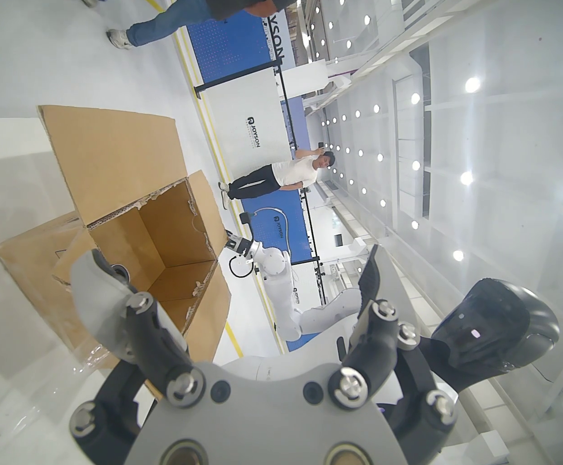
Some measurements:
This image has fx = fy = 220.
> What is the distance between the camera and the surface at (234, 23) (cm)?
239 cm.
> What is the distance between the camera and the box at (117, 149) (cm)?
26 cm.
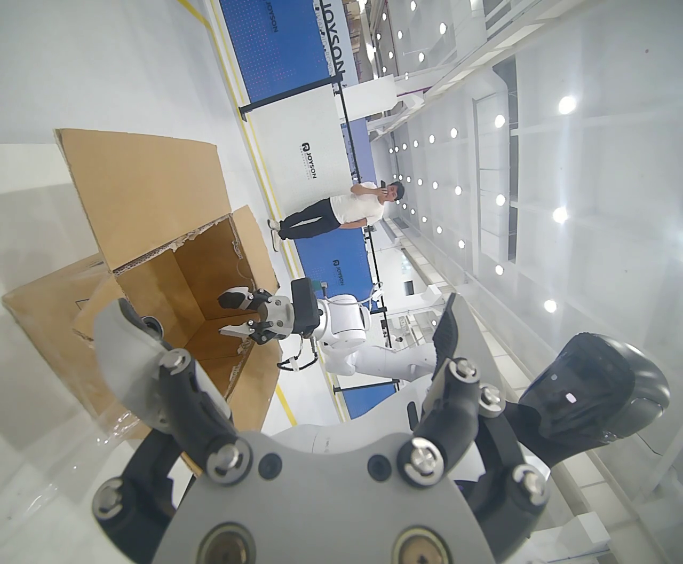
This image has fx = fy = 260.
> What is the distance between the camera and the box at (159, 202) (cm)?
29 cm.
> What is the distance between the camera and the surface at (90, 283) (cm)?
23 cm.
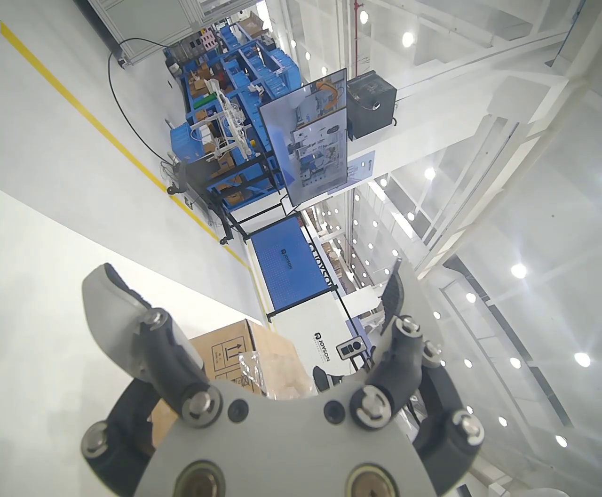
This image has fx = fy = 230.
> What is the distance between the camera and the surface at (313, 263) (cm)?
355 cm.
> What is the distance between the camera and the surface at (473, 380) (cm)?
565 cm.
